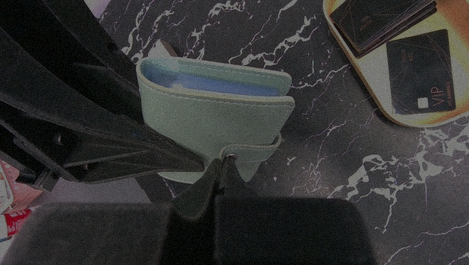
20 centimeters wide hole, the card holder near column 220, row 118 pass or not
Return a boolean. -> True
